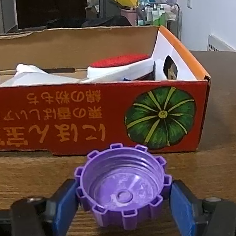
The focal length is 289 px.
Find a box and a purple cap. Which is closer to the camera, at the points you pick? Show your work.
Box: pixel (46, 125), depth ≈ 23.3 cm
Purple cap: pixel (122, 187), depth ≈ 14.7 cm
Comparison: 14.7 < 23.3
Closer to the camera: purple cap
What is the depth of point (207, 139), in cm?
27.8
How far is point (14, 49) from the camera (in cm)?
42.0
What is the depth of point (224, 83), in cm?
40.6
